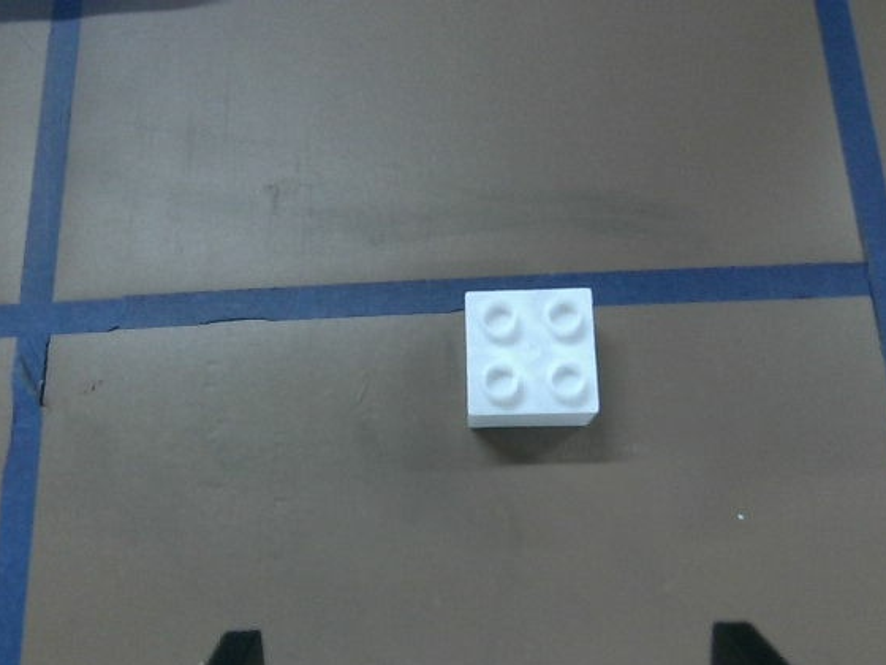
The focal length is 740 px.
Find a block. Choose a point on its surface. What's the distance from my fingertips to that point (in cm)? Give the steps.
Where the fingertips would meet: at (482, 645), depth ≈ 16.0 cm
Block: at (532, 360), depth ≈ 18.2 cm
Ahead = object depth - fingertip depth = 18.2 - 16.0 = 2.2 cm
Right of the fingertips ≈ 1.4 cm
Down from the fingertips ≈ -6.3 cm
Total distance = sqrt(ahead^2 + right^2 + down^2) = sqrt(2.2^2 + 1.4^2 + (-6.3)^2) = 6.8 cm
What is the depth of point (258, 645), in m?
0.142
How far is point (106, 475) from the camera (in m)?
0.201
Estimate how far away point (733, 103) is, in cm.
21.6
